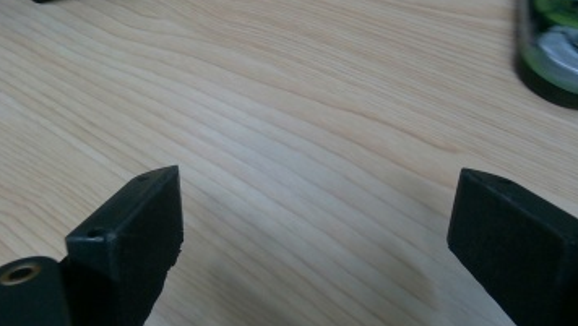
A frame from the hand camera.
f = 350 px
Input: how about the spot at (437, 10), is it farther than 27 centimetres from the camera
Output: No
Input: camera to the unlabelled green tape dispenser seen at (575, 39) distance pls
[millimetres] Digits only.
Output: 147
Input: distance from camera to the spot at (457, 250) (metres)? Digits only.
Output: 0.110
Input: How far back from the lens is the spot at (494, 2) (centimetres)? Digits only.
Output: 18.4
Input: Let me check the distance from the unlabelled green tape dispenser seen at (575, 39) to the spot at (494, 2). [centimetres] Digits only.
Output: 5.1
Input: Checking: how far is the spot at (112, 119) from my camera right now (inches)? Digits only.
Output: 5.8
